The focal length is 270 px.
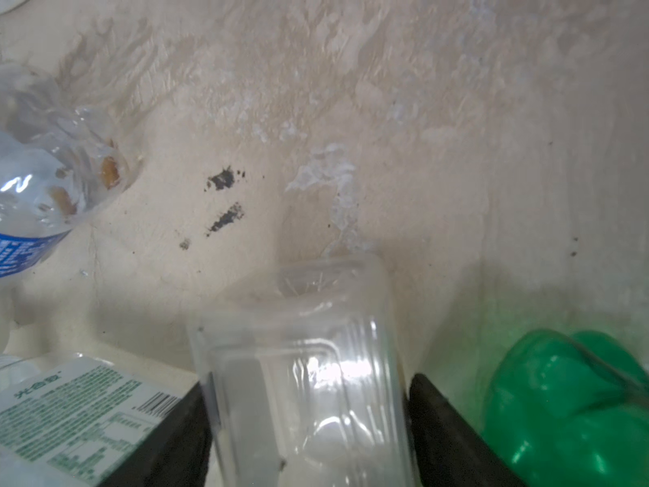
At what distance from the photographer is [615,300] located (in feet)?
0.326

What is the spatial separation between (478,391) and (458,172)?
3.23 inches

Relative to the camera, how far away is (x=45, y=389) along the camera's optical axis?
13.1cm

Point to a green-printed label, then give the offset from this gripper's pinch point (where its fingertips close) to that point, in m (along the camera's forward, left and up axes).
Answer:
(56,404), offset (0.029, 0.124, -0.021)

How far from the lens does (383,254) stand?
11.7cm

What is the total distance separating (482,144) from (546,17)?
42 millimetres

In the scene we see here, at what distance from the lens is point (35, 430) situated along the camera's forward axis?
0.111 metres

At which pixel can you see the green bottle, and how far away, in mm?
(587,400), 73 mm

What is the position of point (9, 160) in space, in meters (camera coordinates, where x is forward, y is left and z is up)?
(0.102, 0.123, 0.030)

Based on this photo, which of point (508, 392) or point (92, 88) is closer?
point (508, 392)

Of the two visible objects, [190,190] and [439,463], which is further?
[190,190]

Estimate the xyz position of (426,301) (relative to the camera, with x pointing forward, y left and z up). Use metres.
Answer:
(0.115, -0.042, -0.022)

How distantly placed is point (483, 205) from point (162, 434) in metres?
0.124

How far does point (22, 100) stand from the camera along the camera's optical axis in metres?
0.105

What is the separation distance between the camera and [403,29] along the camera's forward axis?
107mm

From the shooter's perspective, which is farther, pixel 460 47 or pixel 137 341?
pixel 137 341

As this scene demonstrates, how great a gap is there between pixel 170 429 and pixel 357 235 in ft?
0.288

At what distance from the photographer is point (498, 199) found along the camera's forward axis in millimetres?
105

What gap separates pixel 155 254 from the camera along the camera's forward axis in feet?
0.483

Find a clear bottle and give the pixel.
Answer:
(300, 337)
